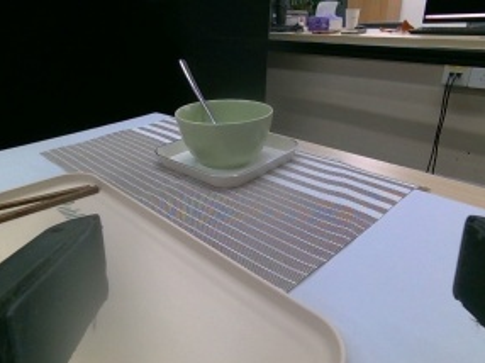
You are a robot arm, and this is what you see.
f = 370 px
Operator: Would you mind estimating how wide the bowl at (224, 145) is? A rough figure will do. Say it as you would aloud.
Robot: ten centimetres
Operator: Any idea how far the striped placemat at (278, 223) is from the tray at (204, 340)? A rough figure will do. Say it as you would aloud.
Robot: fifteen centimetres
